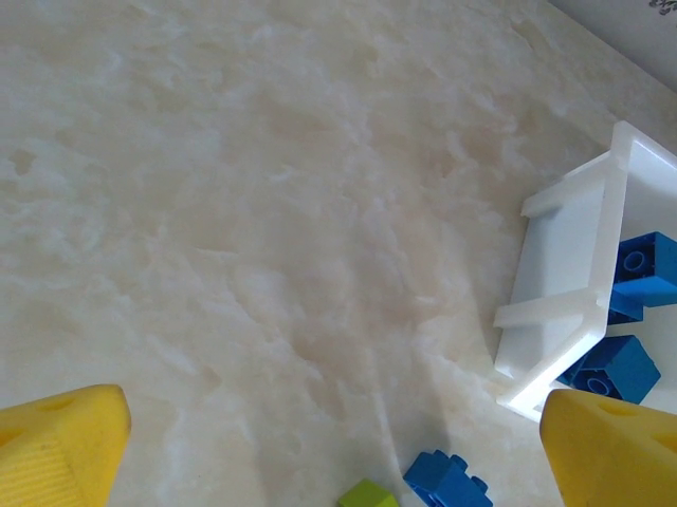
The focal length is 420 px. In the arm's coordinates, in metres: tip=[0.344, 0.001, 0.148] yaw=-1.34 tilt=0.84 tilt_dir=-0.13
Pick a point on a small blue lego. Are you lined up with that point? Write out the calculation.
Small blue lego: pixel (436, 475)
Going straight down, the gripper lands at: (239, 398)
Error right in the image ≈ 0.098 m
Error up in the image ≈ -0.037 m
Image right, in the arm's axes = (cos(yaw), sin(yaw)) = (cos(-1.34), sin(-1.34)) = (0.229, -0.973)
Image up, in the arm's axes = (-sin(yaw), cos(yaw)) = (0.973, 0.229)
Move = error right * image right + error up * image up = 0.098 * (0.229, -0.973) + (-0.037) * (0.973, 0.229) = (-0.014, -0.104) m
Goal = tip + move = (0.344, 0.001) + (-0.014, -0.104) = (0.330, -0.103) m
Length of the move = sqrt((-0.014)^2 + (-0.104)^2) = 0.105 m
Lined up (within 0.02 m)? 0.105 >= 0.02, so no
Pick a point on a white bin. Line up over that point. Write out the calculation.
White bin: pixel (619, 198)
Going straight down, the gripper lands at: (239, 398)
Error right in the image ≈ 0.191 m
Error up in the image ≈ 0.107 m
Image right, in the arm's axes = (cos(yaw), sin(yaw)) = (cos(-1.34), sin(-1.34)) = (0.229, -0.973)
Image up, in the arm's axes = (-sin(yaw), cos(yaw)) = (0.973, 0.229)
Move = error right * image right + error up * image up = 0.191 * (0.229, -0.973) + 0.107 * (0.973, 0.229) = (0.148, -0.161) m
Goal = tip + move = (0.344, 0.001) + (0.148, -0.161) = (0.492, -0.160) m
Length of the move = sqrt(0.148^2 + (-0.161)^2) = 0.219 m
Already lined up (within 0.02 m)? 0.219 >= 0.02, so no
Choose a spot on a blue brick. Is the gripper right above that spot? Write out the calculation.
Blue brick: pixel (645, 279)
Going straight down, the gripper lands at: (239, 398)
Error right in the image ≈ 0.228 m
Error up in the image ≈ 0.068 m
Image right, in the arm's axes = (cos(yaw), sin(yaw)) = (cos(-1.34), sin(-1.34)) = (0.229, -0.973)
Image up, in the arm's axes = (-sin(yaw), cos(yaw)) = (0.973, 0.229)
Move = error right * image right + error up * image up = 0.228 * (0.229, -0.973) + 0.068 * (0.973, 0.229) = (0.118, -0.206) m
Goal = tip + move = (0.344, 0.001) + (0.118, -0.206) = (0.462, -0.205) m
Length of the move = sqrt(0.118^2 + (-0.206)^2) = 0.237 m
Lined up (within 0.02 m)? 0.237 >= 0.02, so no
